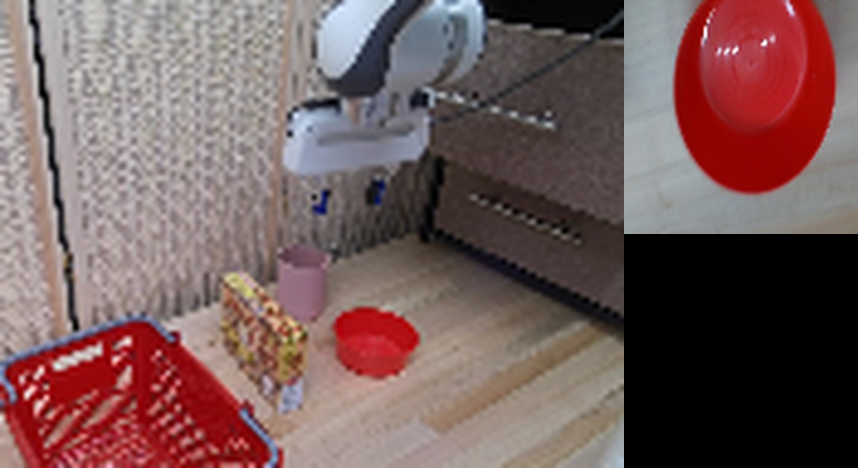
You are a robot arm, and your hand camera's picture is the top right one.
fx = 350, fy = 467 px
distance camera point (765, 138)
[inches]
11.3
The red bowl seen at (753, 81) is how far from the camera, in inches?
11.0
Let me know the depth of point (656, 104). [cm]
28.6
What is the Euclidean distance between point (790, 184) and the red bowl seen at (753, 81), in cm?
8.2
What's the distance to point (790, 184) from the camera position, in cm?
31.4
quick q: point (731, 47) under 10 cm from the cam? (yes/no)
No
